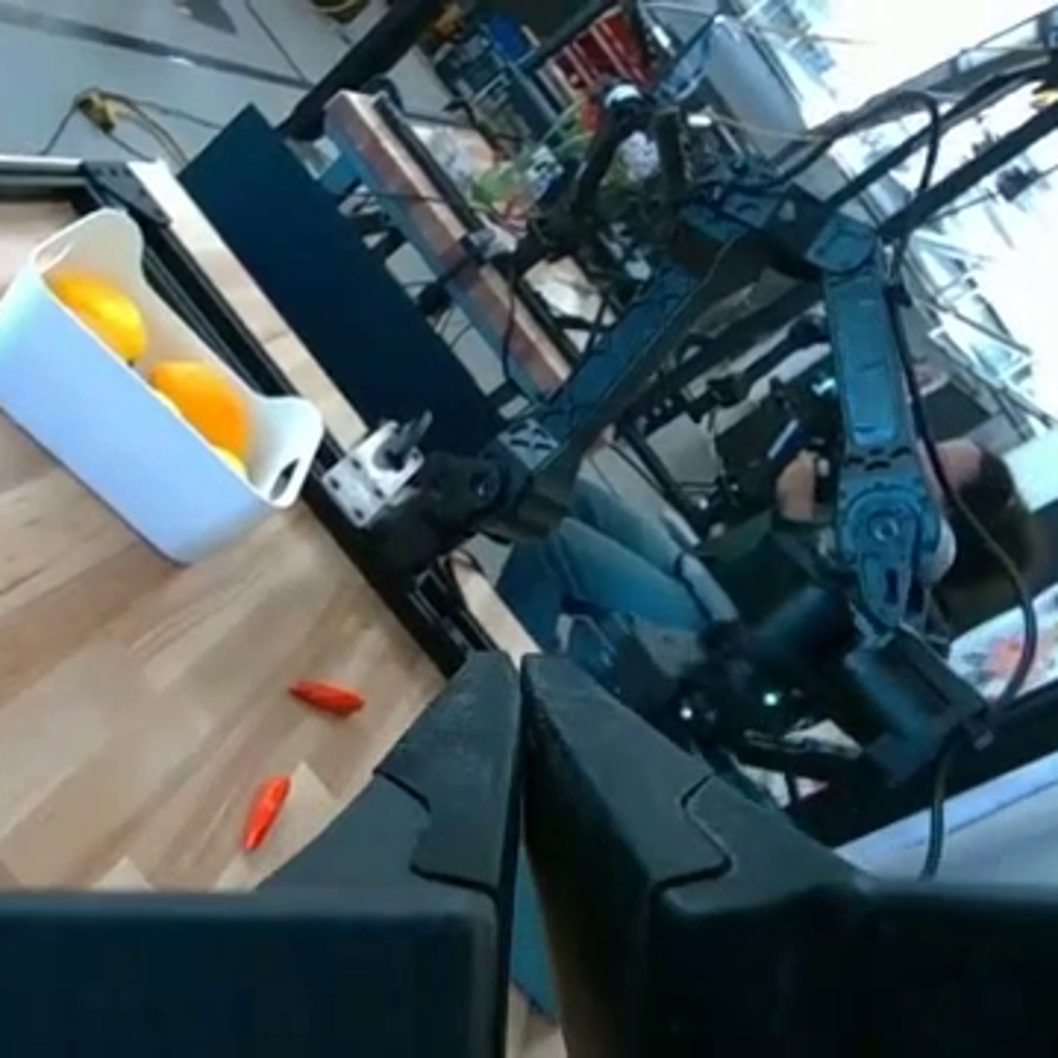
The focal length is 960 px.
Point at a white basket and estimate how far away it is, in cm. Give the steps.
Pixel: (83, 401)
Edges: (22, 269), (261, 516)
Apparent size = √((261 − 22)² + (516 − 269)²) = 344 px
Real size ≈ 18.0 cm
Distance from the camera = focal length × real size ÷ apparent size = 960 × 18.0 ÷ 344 = 50.2 cm
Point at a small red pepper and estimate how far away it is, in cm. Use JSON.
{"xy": [271, 794], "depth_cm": 53.5}
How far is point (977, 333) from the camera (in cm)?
463.2
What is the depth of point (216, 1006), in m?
0.04
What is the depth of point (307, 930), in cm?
3.5
